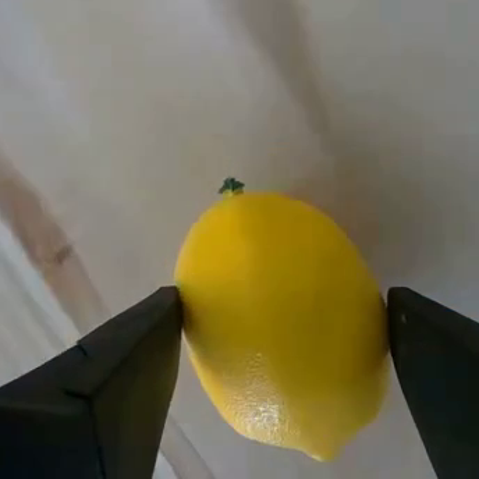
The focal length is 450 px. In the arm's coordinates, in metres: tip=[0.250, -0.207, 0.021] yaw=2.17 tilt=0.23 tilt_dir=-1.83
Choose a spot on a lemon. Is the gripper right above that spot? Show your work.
Lemon: pixel (283, 305)
Spot straight below the gripper: (289, 311)
Offset right in the image ≈ -0.001 m
Offset up in the image ≈ 0.006 m
Image right, in the arm's axes = (cos(yaw), sin(yaw)) = (cos(2.17), sin(2.17)) = (-0.564, 0.826)
Image up, in the arm's axes = (-sin(yaw), cos(yaw)) = (-0.826, -0.564)
Move = offset right · image right + offset up · image up = -0.001 · (-0.564, 0.826) + 0.006 · (-0.826, -0.564) = (-0.004, -0.004) m
Goal = tip + move = (0.250, -0.207) + (-0.004, -0.004) = (0.246, -0.211) m
Length of the move = √((-0.004)² + (-0.004)²) = 0.006 m
Lined up (within 0.02 m)? 0.006 < 0.02, so yes
